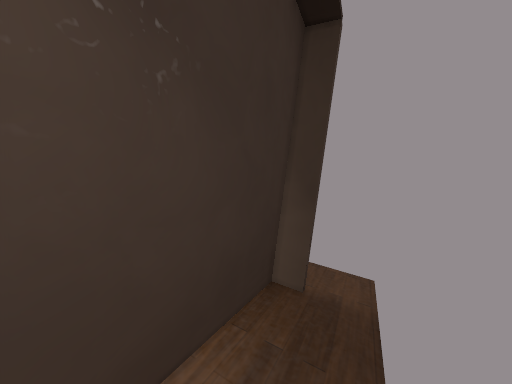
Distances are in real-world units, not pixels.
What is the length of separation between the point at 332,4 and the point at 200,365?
2.573m

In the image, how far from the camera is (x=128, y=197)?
0.693 metres

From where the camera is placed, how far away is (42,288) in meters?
0.531

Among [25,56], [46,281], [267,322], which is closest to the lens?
[25,56]

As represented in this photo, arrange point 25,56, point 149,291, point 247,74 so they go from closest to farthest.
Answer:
point 25,56, point 149,291, point 247,74

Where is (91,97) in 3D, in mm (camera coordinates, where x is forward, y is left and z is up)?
(567, 445, 256)

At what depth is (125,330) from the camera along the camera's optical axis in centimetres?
74.9

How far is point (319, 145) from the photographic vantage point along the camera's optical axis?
6.039 ft

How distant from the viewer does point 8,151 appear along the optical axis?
17.74 inches

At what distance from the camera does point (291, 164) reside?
1.957 metres

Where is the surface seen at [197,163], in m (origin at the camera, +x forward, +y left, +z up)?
(0.949, 0.265, 0.129)

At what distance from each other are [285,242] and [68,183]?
169.6 cm

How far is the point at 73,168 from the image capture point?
0.553 meters

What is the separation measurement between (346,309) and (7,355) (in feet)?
6.209

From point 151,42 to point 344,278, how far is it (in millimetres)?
2557

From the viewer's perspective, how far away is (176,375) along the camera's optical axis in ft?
3.219

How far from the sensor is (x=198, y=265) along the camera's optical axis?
105.1 centimetres

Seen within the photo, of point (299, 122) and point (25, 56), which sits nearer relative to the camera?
point (25, 56)

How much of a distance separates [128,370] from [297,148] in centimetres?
178.9

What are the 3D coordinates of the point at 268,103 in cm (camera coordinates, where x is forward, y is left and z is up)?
(147.7, -8.8, 62.4)

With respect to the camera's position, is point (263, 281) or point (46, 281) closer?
point (46, 281)

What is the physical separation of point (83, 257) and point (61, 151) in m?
0.300

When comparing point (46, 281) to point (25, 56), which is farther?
point (46, 281)
